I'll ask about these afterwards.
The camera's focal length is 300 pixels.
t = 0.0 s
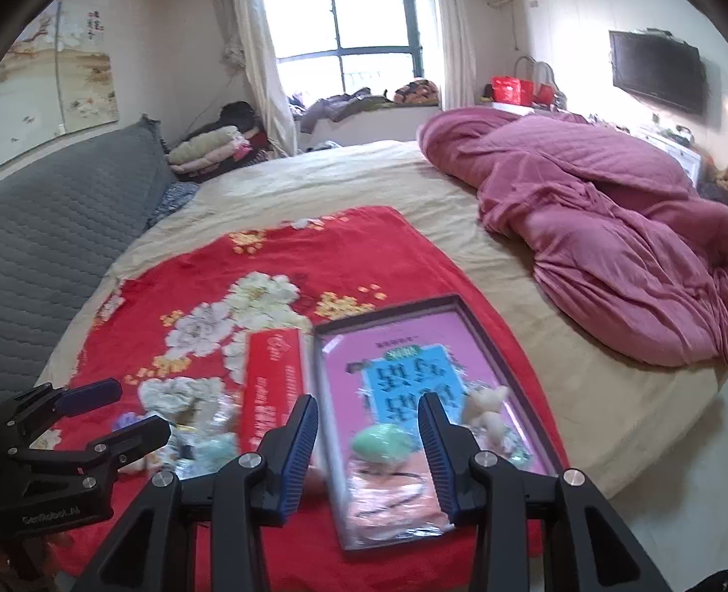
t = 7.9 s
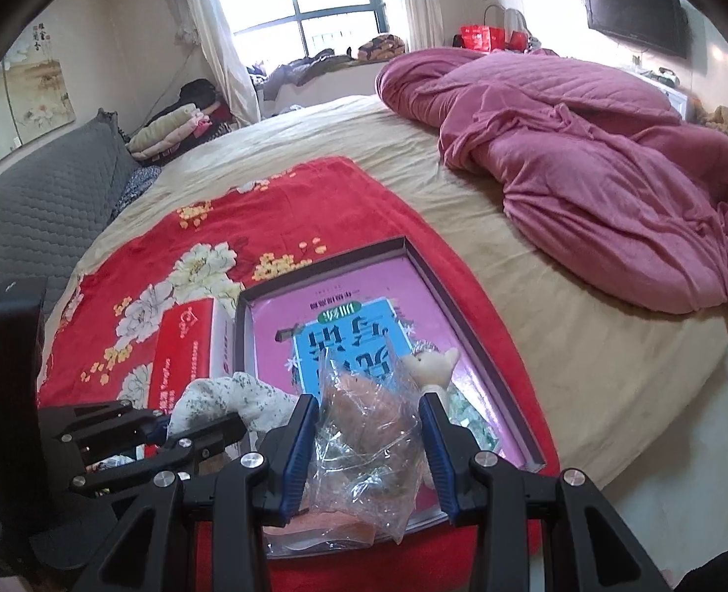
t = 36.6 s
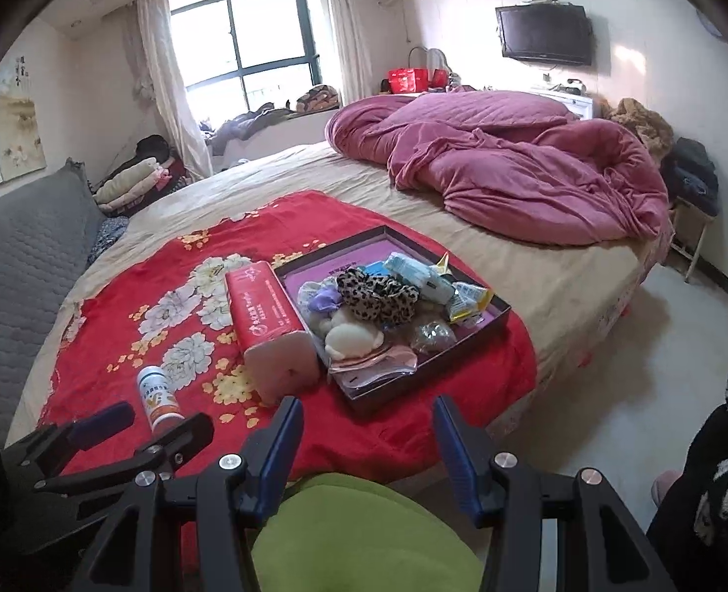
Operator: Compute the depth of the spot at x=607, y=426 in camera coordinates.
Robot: 60.7 cm
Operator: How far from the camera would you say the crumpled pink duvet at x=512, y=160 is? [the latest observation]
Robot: 54.2 cm
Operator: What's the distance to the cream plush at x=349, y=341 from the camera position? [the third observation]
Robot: 31.2 cm
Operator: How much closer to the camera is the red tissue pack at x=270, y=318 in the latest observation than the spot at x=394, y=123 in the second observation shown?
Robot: 61.9 cm
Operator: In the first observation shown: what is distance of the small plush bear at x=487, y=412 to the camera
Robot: 25.4 cm
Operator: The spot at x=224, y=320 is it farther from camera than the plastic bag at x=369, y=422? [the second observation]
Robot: yes
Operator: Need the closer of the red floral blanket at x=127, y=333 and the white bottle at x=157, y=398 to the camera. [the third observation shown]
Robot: the white bottle
